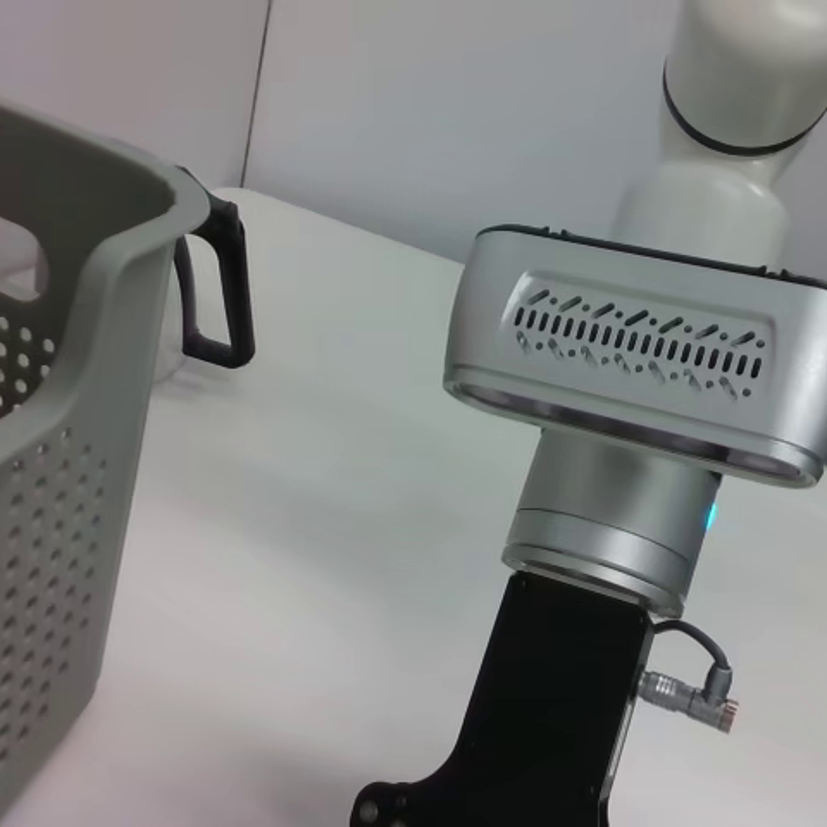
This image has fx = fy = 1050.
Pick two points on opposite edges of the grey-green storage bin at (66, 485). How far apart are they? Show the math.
Actual size ~ 19.8 cm
Opposite edges: (66, 128), (66, 731)
Size in the image = 731 - 128 = 603 px
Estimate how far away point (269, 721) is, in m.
0.399
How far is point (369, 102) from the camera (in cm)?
89.6
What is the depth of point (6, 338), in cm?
37.1
